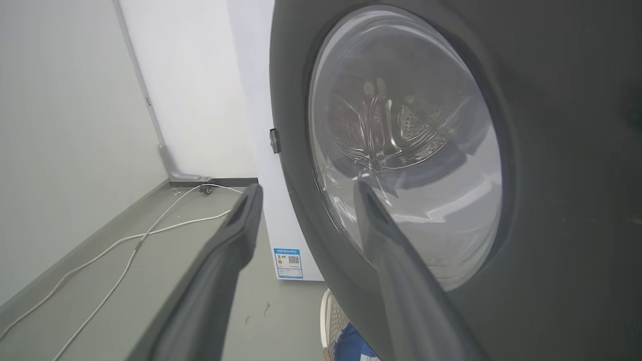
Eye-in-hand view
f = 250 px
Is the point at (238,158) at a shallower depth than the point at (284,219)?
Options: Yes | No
No
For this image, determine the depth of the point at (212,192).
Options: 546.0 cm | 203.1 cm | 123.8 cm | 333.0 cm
123.8 cm
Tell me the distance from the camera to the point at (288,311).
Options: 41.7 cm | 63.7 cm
63.7 cm
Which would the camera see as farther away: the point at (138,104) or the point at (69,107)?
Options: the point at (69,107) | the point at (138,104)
the point at (138,104)
